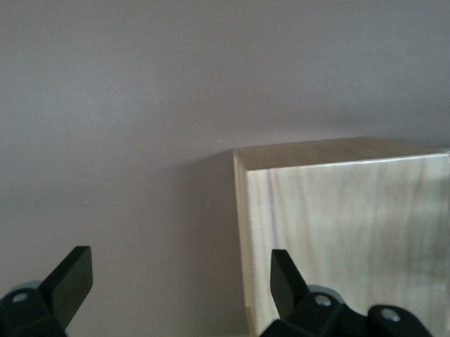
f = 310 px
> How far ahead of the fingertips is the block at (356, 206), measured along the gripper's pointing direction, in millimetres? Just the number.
232
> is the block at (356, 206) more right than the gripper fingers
Yes
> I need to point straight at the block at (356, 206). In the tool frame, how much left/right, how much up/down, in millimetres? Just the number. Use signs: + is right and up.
(215, -31)
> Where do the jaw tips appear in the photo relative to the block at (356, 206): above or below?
Below
